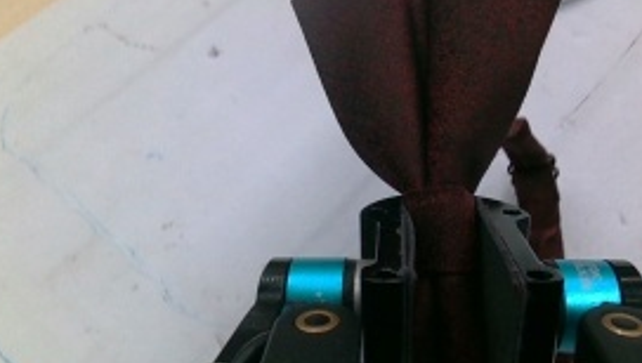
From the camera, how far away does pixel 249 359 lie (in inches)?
2.80

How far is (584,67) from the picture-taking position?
21.6cm

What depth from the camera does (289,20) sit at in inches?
10.06

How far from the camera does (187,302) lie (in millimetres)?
194

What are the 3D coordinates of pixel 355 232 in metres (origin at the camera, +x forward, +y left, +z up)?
(0.196, -0.014, -0.020)

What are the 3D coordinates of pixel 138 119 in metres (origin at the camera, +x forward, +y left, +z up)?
(0.239, 0.079, 0.027)

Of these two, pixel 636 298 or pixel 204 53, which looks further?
pixel 204 53

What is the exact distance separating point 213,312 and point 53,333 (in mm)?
59

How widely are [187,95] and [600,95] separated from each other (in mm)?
181

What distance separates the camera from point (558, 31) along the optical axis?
0.228 meters

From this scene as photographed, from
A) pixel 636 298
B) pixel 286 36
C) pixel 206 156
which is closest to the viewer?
pixel 636 298

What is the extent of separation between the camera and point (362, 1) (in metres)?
0.088

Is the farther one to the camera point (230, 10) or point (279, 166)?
point (230, 10)

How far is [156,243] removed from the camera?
208 mm

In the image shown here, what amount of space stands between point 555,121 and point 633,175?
0.038m

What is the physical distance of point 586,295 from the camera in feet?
0.244

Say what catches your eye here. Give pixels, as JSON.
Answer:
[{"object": "bow tie", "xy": [435, 64]}]

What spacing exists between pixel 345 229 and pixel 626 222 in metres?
0.107
